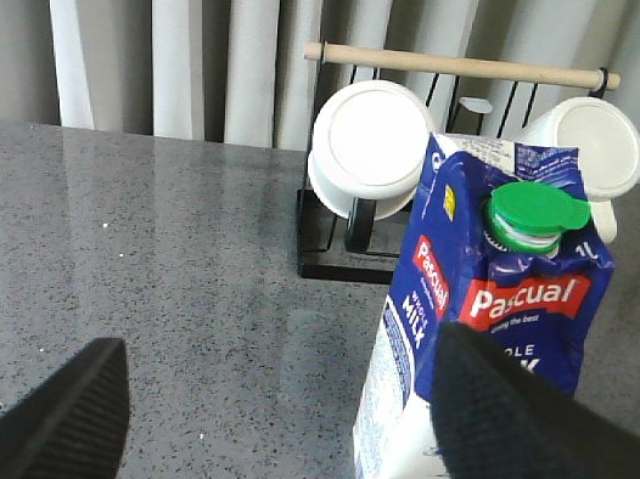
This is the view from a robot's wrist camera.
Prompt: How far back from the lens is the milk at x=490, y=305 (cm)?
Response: 22.6 cm.

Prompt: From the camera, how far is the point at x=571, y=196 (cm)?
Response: 24.4 cm.

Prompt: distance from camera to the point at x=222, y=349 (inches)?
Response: 16.4 in.

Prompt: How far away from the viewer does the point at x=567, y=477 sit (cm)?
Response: 7.1 cm.

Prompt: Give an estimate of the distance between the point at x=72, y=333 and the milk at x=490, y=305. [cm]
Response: 30.1 cm.

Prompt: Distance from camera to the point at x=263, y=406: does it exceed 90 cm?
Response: No.

